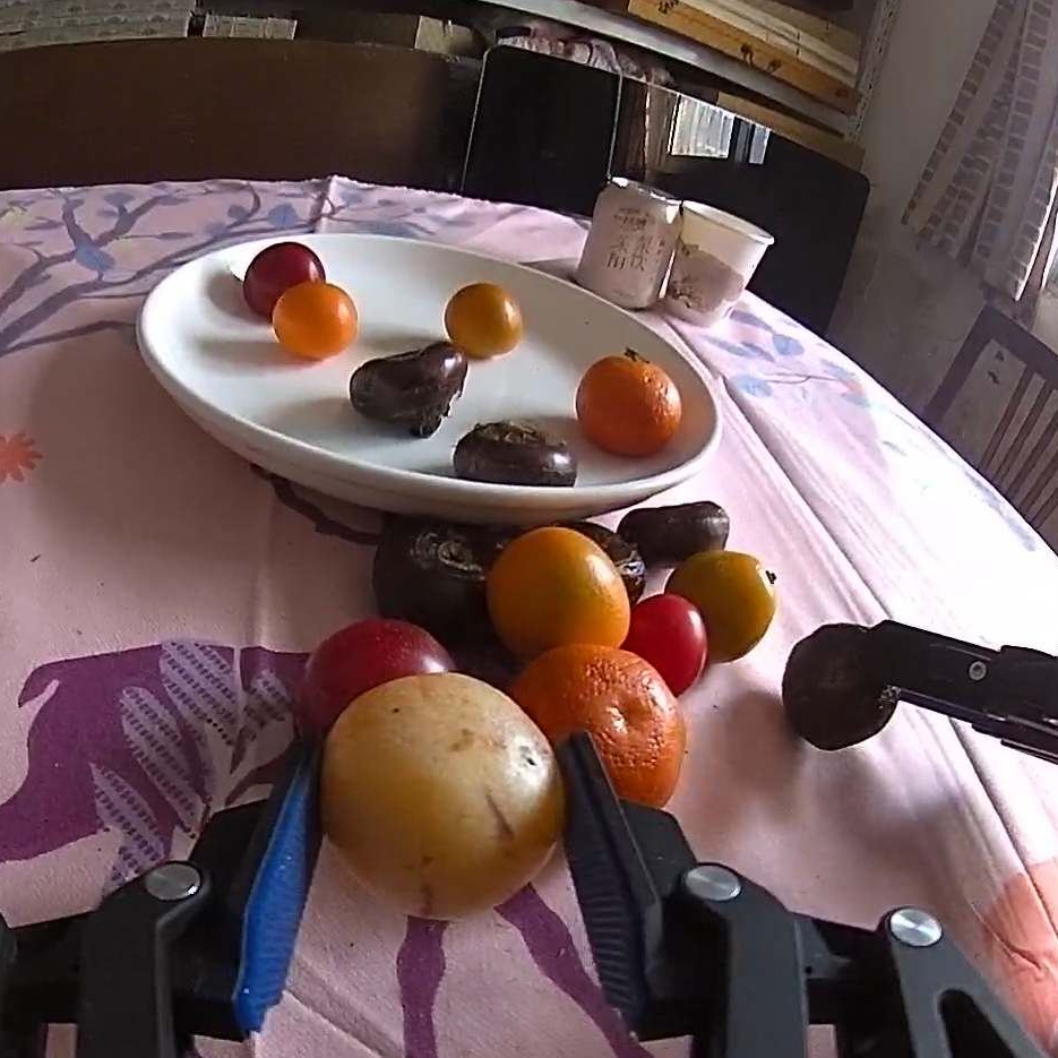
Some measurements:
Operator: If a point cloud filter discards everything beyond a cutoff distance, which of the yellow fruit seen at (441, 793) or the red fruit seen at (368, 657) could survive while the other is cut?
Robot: The yellow fruit
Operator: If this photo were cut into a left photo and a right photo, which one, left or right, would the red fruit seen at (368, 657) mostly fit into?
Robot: Left
